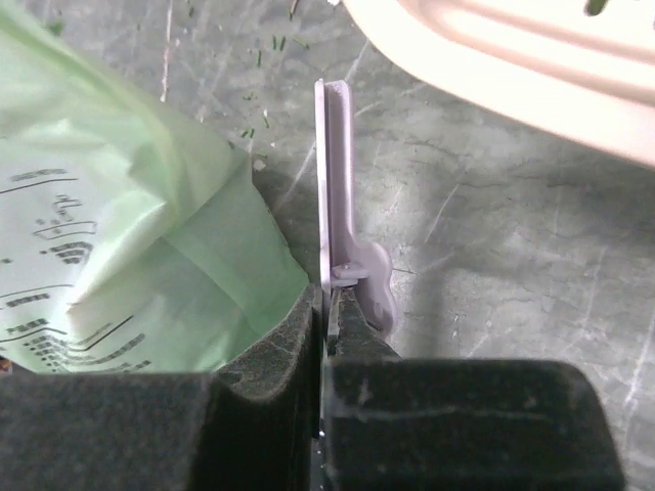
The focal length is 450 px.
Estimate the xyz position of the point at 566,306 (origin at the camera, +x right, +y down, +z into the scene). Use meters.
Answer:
(0.100, 0.026, 0.181)

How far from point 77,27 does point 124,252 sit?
0.252 m

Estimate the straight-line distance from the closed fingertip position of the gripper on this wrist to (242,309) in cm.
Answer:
7.0

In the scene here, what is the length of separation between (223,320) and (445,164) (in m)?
0.123

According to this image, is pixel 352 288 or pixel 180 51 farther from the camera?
pixel 180 51

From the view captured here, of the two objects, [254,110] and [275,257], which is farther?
[254,110]

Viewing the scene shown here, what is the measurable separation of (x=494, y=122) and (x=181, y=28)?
198mm

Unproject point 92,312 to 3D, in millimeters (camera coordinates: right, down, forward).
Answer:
(-89, 25, 173)

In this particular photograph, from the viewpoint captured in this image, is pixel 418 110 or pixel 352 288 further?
pixel 418 110

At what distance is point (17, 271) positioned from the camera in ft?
0.554

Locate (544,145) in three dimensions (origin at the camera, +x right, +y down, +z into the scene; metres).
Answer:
(0.089, -0.041, 0.176)

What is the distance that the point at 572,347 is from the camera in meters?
0.182

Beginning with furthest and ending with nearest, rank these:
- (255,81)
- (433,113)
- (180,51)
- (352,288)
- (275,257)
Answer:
(180,51), (255,81), (275,257), (433,113), (352,288)

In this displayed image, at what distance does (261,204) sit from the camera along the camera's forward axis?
0.221m

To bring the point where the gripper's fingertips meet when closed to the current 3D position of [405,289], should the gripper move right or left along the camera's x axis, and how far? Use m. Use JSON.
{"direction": "right", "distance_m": 0.037}

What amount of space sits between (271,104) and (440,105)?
0.096 metres

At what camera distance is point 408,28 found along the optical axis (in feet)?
0.373

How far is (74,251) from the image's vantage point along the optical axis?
0.544 feet

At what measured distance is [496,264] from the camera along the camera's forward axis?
0.634 ft

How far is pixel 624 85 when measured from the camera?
88mm

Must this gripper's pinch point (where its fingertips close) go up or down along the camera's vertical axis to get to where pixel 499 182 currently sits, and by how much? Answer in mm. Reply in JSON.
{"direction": "up", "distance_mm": 45}

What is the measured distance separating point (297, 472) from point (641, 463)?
18.0cm

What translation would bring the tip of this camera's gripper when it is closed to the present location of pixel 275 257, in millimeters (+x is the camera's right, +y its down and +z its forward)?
(-27, -12, 75)

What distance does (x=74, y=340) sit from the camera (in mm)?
176

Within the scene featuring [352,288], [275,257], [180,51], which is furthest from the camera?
[180,51]

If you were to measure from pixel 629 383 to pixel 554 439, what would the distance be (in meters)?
0.182

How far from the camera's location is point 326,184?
0.145m
